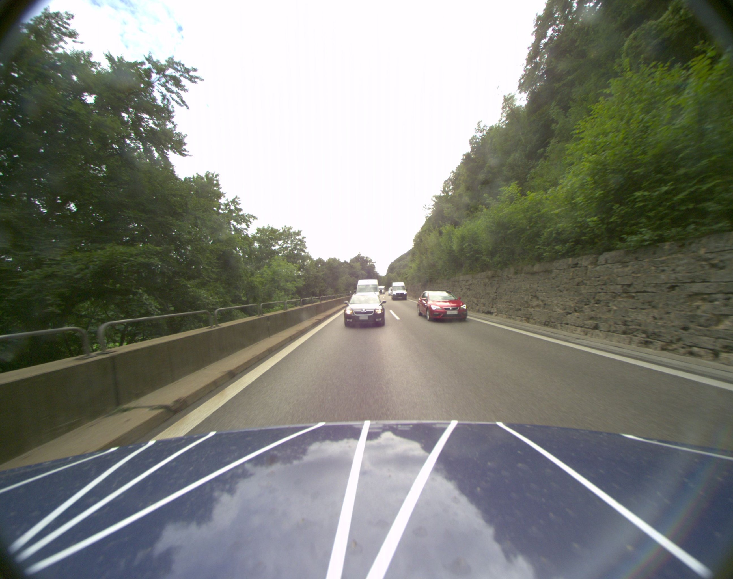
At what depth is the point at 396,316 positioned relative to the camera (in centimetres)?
1579

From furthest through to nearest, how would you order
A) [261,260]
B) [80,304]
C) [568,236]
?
1. [261,260]
2. [80,304]
3. [568,236]

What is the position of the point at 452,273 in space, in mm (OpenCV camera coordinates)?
(6951, -1562, 21103)

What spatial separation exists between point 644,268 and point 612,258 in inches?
37.7

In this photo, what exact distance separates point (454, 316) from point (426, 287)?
696 inches

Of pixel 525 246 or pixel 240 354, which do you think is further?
pixel 525 246

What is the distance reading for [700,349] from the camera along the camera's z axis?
4.74m

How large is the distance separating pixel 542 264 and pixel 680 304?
466 cm

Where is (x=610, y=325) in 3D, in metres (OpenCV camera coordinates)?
(6.14, 0.84, 6.50)

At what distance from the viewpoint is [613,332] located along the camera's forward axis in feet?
20.9

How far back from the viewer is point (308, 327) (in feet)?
36.3

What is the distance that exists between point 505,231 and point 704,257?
711 centimetres

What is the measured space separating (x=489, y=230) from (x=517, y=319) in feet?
16.3

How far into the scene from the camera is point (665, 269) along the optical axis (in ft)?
18.4

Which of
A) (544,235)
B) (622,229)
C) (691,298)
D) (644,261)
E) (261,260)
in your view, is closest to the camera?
(691,298)

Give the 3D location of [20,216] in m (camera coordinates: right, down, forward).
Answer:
(-11.63, -2.54, 8.62)

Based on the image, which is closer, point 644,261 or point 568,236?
point 644,261

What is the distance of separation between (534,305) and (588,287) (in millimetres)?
2416

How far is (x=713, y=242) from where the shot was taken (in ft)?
16.1

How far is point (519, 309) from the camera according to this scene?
10.6 metres

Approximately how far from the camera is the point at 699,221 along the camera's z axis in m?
5.46

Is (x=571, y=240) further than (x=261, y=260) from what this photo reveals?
No

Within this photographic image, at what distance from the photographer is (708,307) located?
15.6ft
